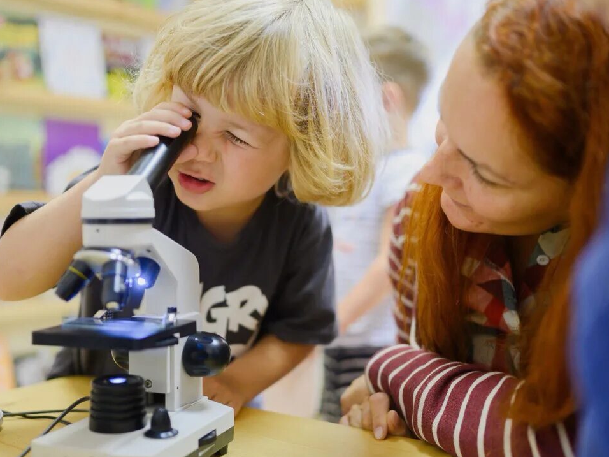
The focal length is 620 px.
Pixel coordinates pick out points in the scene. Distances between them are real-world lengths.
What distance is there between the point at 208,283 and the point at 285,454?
429 millimetres

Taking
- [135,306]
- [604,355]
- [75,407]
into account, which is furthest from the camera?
[75,407]

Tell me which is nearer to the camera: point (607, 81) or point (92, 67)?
point (607, 81)

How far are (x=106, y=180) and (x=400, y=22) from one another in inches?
85.5

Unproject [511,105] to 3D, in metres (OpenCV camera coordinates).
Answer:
(0.22, -0.13, 0.65)

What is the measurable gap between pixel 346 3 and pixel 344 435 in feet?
7.00

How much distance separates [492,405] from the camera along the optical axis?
0.74 m

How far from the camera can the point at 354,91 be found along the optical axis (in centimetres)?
111

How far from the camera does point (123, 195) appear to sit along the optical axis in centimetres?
66

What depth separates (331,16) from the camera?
3.59 feet

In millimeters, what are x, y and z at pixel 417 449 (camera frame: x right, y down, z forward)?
(148, 288, 812)

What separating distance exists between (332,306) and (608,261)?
32.0 inches

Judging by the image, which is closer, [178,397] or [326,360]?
[178,397]

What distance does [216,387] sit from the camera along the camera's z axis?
3.21 feet

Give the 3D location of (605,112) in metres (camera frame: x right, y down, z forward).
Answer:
(0.29, -0.11, 0.59)

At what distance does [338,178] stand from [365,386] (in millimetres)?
359

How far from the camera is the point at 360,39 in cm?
117

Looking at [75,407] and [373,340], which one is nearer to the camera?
[75,407]

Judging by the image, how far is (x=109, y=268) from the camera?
640 millimetres

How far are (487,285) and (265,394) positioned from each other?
138 centimetres

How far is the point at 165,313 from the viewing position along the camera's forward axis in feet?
2.65

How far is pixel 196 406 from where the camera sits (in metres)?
0.80

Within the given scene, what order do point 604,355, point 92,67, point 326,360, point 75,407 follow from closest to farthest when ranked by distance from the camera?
point 604,355 < point 75,407 < point 326,360 < point 92,67
